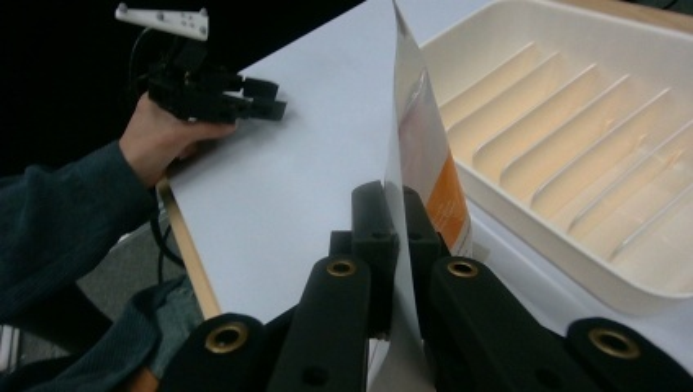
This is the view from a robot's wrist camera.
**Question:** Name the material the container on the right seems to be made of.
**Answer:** Plastic

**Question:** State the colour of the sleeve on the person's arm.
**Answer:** Dark teal

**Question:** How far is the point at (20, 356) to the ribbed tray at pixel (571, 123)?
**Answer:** About 1534 mm.

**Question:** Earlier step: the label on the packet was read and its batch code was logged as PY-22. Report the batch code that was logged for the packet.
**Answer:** PY-22

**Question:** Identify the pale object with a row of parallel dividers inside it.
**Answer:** It is a shallow tray with raised ribs.

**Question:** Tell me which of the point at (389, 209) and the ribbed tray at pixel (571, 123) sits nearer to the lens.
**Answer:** The point at (389, 209).

